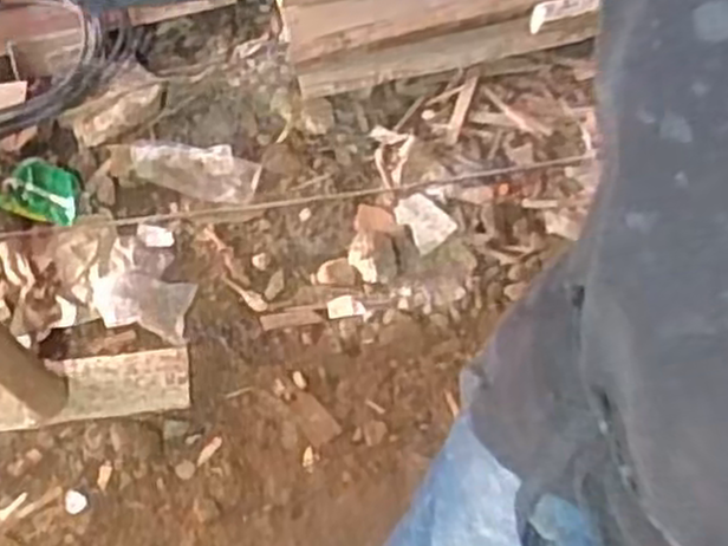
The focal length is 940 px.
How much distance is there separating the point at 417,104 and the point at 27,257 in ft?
2.360

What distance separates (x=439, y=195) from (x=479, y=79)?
23.5 centimetres

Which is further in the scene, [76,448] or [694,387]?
[76,448]

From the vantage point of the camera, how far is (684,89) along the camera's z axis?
0.312 metres

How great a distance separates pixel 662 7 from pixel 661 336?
134 mm

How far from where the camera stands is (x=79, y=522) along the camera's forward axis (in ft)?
4.358

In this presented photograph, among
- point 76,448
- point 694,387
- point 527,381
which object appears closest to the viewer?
point 694,387

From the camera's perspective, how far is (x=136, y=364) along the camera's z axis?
1417mm

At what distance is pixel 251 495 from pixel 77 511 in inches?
9.89

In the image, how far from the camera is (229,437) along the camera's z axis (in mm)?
1395

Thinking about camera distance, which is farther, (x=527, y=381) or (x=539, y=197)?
(x=539, y=197)

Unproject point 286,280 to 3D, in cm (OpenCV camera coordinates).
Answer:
(-12.6, 1.2, 152.0)

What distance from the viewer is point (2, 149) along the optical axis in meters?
1.587

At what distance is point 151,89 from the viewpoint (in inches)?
64.39

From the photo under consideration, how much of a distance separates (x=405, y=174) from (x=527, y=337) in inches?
39.94

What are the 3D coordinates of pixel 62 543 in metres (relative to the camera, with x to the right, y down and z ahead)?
(-0.430, 0.385, 1.315)

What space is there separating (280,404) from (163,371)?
0.185 meters

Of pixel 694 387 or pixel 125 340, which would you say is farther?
pixel 125 340

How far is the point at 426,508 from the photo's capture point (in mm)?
959

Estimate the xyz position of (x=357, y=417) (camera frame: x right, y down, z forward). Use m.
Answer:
(-0.011, 0.215, 1.416)

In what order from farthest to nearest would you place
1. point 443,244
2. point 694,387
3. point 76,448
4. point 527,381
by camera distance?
point 443,244
point 76,448
point 527,381
point 694,387

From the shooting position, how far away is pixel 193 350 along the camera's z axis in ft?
4.743

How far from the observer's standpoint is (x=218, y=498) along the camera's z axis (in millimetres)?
1354
